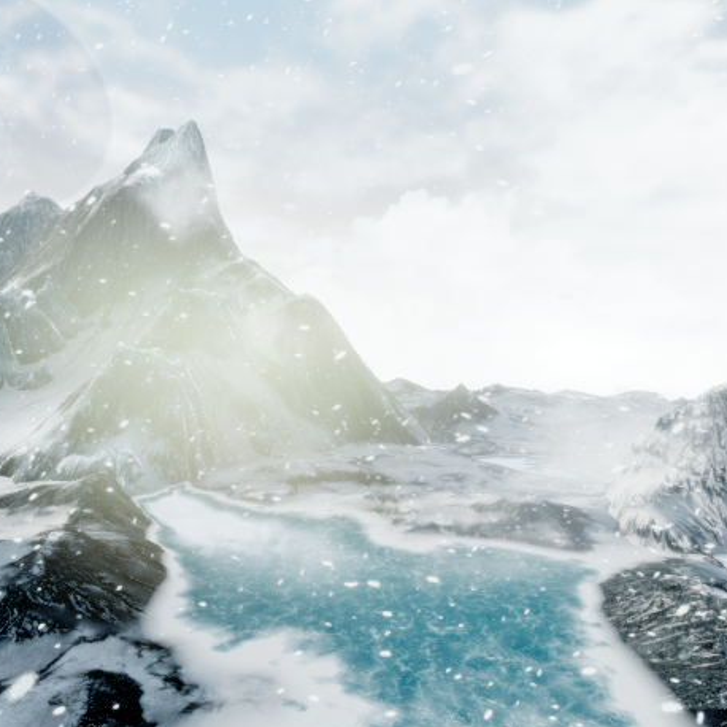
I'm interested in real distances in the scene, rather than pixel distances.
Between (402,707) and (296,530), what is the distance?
8876mm

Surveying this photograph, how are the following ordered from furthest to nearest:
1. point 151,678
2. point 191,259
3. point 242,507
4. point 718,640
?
point 191,259 → point 242,507 → point 718,640 → point 151,678

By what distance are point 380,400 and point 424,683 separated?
1111 inches

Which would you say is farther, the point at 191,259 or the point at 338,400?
the point at 191,259

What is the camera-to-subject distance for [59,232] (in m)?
47.1

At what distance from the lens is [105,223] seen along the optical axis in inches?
1785

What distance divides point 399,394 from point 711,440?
171 feet

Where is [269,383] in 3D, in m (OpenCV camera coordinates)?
(-6.04, 1.20, 31.90)

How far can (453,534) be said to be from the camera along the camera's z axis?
15.9 meters

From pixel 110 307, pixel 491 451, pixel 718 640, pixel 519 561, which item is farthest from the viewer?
pixel 110 307

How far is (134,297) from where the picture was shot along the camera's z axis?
41288 mm

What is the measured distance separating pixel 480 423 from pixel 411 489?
24.6 meters

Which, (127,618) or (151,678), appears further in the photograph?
(127,618)

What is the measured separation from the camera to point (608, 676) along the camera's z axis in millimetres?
9114

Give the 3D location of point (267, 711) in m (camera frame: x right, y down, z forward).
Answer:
(-1.40, 4.94, 7.53)

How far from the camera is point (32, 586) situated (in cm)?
939

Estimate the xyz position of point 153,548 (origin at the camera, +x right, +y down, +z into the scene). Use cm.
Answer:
(-556, 483, 1338)

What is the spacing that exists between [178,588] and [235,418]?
674 inches

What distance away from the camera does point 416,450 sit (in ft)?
99.7

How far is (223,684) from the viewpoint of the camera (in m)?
8.00

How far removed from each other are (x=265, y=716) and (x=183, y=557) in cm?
705

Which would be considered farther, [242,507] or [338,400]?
[338,400]

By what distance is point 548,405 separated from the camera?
222 ft
